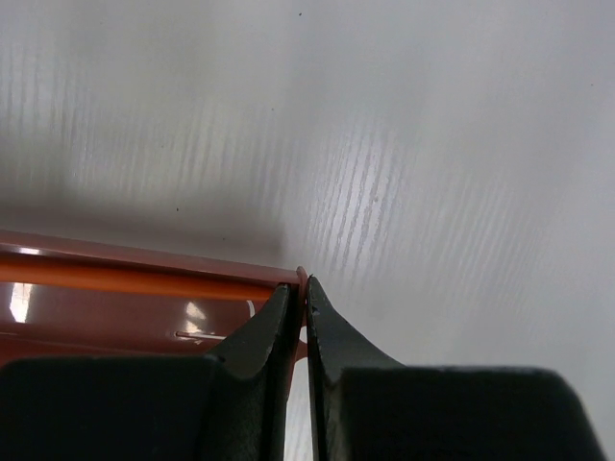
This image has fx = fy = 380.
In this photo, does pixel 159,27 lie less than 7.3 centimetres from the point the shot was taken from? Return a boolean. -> false
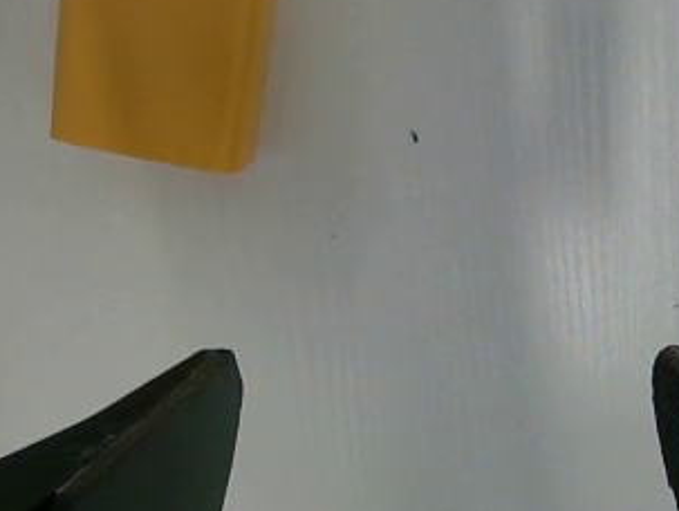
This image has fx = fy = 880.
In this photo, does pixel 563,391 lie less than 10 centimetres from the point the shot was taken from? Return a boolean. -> false
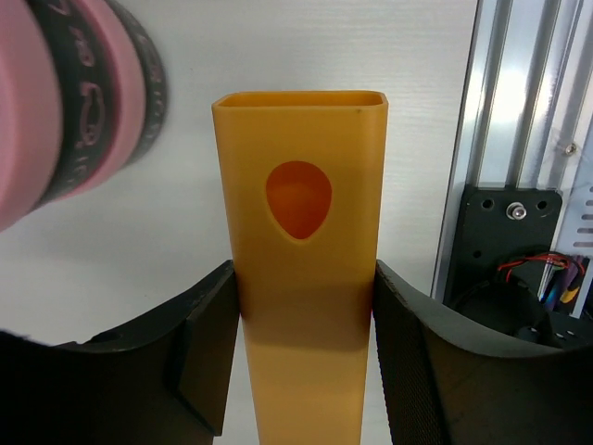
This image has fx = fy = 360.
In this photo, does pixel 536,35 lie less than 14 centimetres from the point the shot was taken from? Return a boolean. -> false
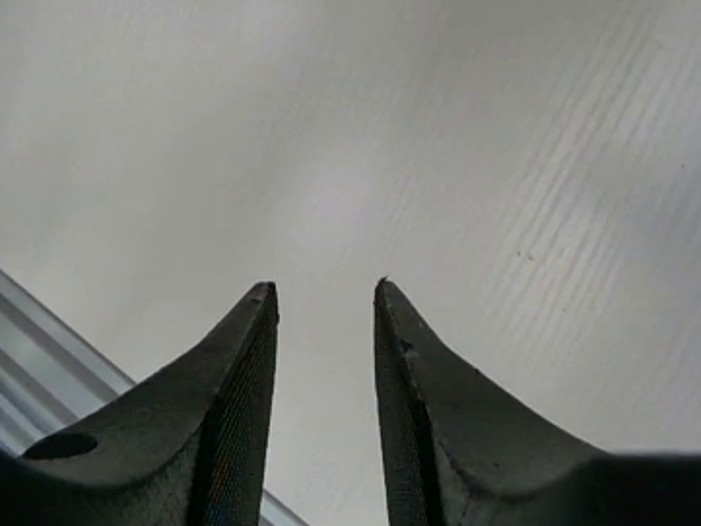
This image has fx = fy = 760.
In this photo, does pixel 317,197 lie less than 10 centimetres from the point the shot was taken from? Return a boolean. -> false
